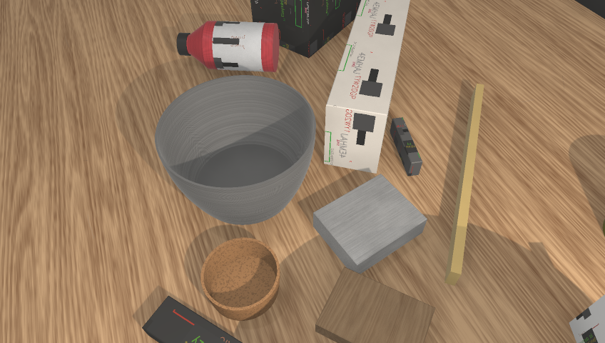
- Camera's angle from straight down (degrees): 39
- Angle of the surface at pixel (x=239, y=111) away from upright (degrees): 13
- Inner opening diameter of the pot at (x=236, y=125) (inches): 5.8
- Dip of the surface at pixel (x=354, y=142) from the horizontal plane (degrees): 90
